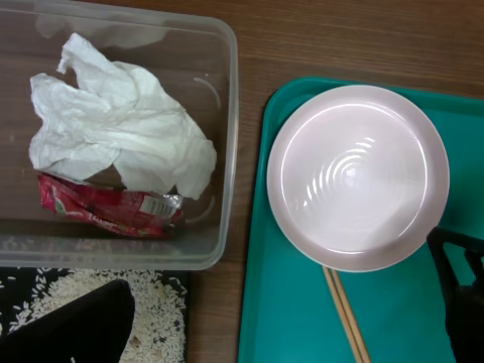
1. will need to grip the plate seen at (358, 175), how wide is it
185 mm
